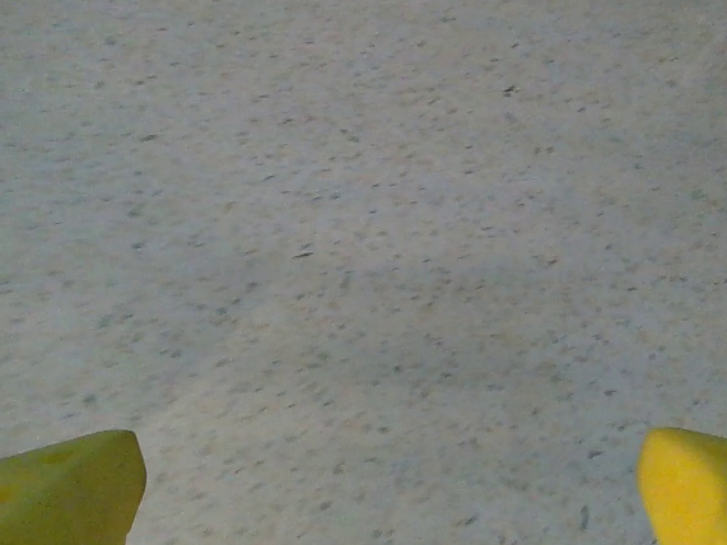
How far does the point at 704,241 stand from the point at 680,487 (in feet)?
0.65

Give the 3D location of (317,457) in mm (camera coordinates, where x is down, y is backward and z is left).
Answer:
(69, -188, 17)

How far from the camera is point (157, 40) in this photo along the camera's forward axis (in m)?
0.28

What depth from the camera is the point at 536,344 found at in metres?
0.21

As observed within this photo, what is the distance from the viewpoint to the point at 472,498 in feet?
0.60

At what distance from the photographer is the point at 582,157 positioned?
25.4cm

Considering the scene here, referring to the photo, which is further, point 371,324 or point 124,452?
point 371,324

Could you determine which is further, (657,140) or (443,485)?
(657,140)

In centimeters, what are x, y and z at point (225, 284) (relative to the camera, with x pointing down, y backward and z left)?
(0.5, -21.7, 5.9)

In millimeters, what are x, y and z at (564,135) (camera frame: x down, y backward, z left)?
(-73, -260, -107)

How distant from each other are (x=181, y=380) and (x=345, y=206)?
104 mm

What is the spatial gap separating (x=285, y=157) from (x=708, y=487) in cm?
21.6

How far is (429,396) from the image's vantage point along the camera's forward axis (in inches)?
7.82

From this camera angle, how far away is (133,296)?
0.701ft

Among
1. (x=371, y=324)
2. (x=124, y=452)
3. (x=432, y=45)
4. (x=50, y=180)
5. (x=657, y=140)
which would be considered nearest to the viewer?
(x=124, y=452)

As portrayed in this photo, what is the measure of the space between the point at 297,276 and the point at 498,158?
11.9 centimetres

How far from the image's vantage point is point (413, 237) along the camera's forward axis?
0.23 meters

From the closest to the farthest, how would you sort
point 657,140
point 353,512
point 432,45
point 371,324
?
1. point 353,512
2. point 371,324
3. point 657,140
4. point 432,45

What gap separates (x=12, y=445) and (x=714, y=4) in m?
0.45

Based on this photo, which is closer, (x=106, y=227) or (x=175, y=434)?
(x=175, y=434)

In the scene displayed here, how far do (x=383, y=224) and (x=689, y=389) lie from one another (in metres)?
0.15

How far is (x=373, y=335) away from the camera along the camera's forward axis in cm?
20.9

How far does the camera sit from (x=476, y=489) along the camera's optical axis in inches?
7.24
